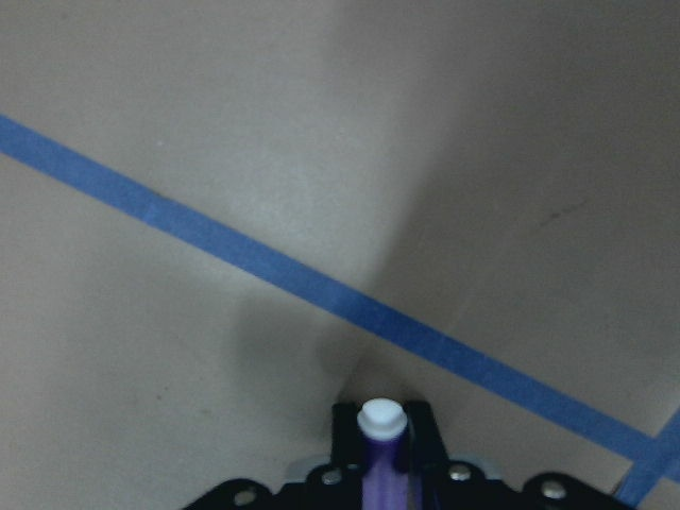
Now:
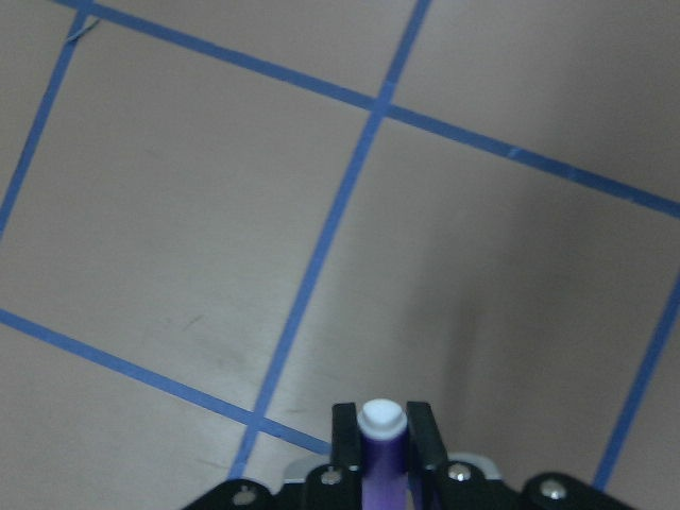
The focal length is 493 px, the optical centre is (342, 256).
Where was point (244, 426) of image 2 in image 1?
[620, 464]
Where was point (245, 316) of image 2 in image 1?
out of view
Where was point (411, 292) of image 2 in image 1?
out of view
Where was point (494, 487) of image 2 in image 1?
on the gripper
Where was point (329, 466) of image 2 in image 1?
on the gripper
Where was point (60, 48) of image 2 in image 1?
out of view
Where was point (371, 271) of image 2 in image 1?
out of view
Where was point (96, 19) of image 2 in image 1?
out of view
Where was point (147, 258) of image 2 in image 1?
[452, 14]
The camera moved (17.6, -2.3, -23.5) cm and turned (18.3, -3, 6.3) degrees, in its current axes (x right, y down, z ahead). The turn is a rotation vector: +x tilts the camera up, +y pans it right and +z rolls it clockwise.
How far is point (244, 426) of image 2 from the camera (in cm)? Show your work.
In image 1: (620, 464)
Lens distortion: small
With the camera's turn undone = (620, 464) rotated by (-18.3, 3, -6.3) degrees = (757, 654)
Shift in x = 757 - 244 = 513 px
Pixels from centre = 757 - 342 = 415 px
Depth = (focal length × move right - pixels from centre × move ahead) / shift = (493 × 17.6 - 415 × (-23.5)) / 513 = (8676.8 - (-9752.5)) / 513 = 18429.3 / 513 = 35.9 cm
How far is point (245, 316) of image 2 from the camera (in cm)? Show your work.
In image 1: out of view, so can't triangulate
Depth ≈ 36.1 cm
